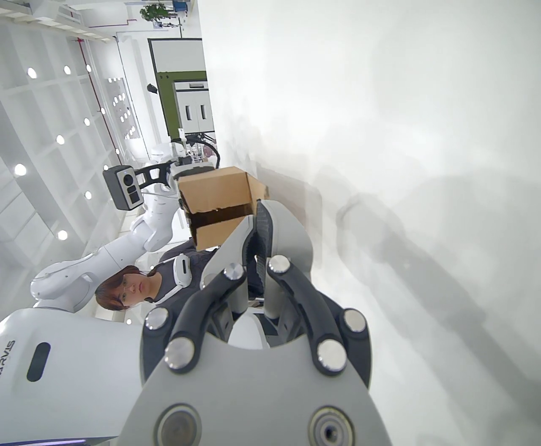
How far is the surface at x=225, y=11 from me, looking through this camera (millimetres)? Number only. 289
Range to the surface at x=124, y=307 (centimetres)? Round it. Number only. 85
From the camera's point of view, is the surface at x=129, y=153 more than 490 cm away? yes
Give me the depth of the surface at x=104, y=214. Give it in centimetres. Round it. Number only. 552
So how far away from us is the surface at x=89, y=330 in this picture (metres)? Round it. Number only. 0.40
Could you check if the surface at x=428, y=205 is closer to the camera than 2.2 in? no
